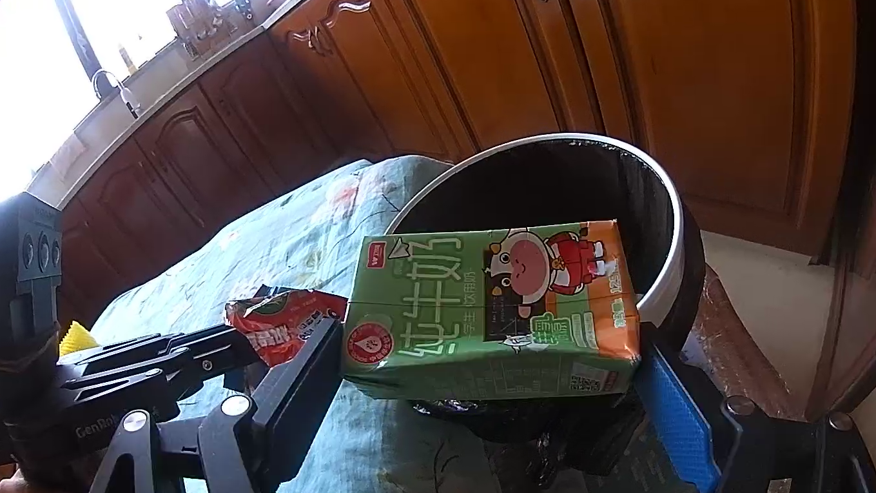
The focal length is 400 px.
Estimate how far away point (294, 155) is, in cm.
155.5
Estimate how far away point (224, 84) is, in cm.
127.7
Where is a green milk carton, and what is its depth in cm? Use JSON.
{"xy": [521, 313], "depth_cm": 10.6}
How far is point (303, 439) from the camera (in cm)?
7.7
